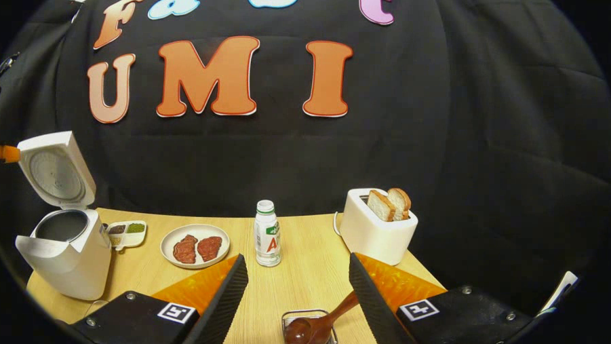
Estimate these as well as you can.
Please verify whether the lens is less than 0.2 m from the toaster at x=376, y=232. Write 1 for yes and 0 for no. 0
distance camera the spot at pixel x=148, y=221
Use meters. 0.616 m
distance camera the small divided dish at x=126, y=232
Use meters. 0.498 m
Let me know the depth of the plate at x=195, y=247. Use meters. 0.518 m
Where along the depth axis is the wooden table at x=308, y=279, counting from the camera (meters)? 0.457 m
